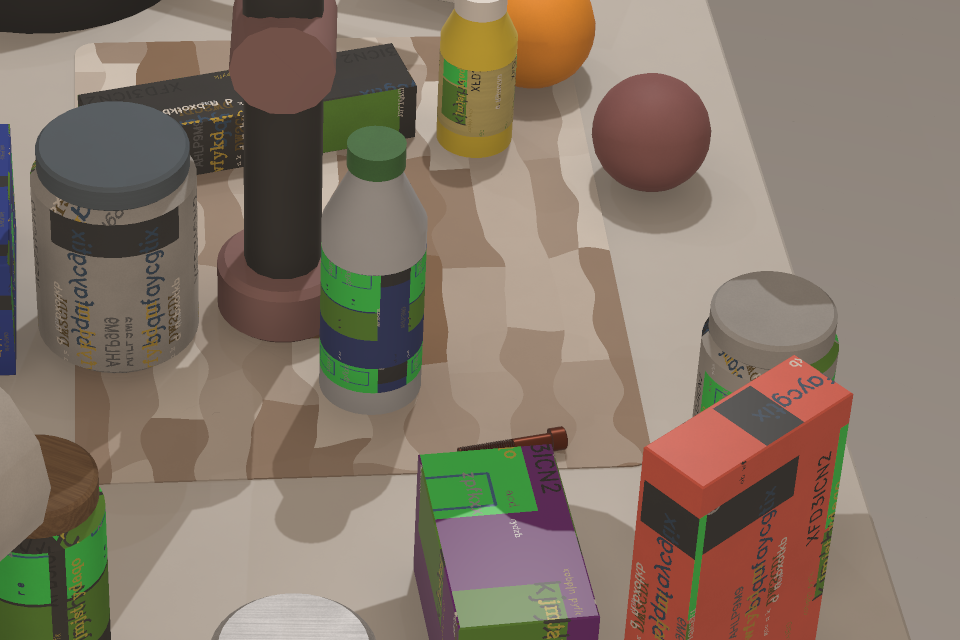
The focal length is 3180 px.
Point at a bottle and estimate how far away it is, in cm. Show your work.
Position in the image: (477, 79)
Edges: (439, 76), (514, 80)
Size in pixels = √((514 − 439)² + (80 − 76)²) = 75 px
Real size ≈ 4.3 cm
Depth = focal length × real size / size in pixels = 3180 × 4.3 / 75 = 182.3 cm
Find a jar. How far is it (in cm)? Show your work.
Position in the image: (115, 237)
Edges: (111, 101), (117, 372)
Size in pixels = √((117 − 111)² + (372 − 101)²) = 271 px
Real size ≈ 14.3 cm
Depth = focal length × real size / size in pixels = 3180 × 14.3 / 271 = 167.8 cm
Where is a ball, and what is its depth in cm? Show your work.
Position in the image: (651, 132)
Edges: (592, 132), (710, 132)
Size in pixels = 710 − 592 = 118 px
Real size ≈ 6.7 cm
Depth = focal length × real size / size in pixels = 3180 × 6.7 / 118 = 180.6 cm
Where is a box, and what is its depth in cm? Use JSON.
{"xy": [499, 548], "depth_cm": 148.3}
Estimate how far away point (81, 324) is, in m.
1.66
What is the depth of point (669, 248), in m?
1.79
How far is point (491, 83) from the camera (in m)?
1.82
